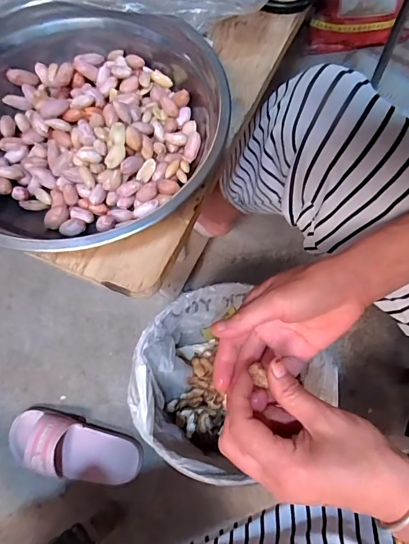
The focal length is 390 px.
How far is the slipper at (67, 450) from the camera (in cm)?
69.6
